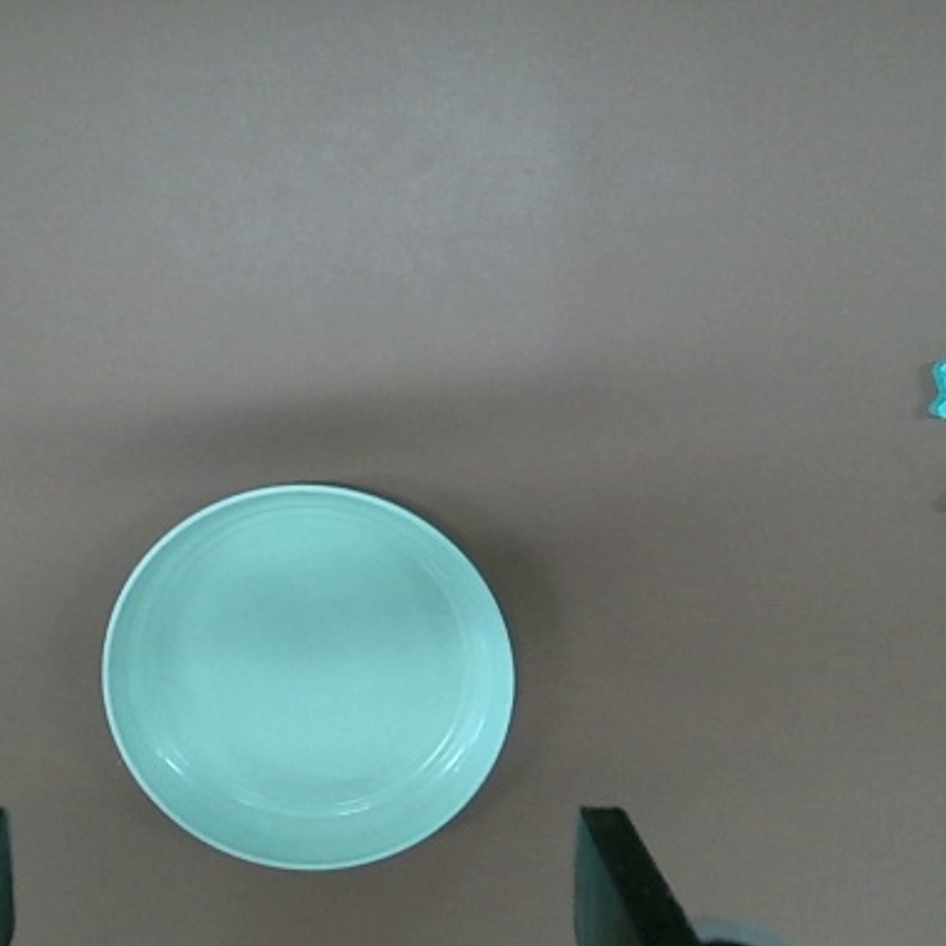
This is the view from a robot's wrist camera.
The approach depth from the fingertips to the green plate near column 308, row 677 is about 0.32 metres.
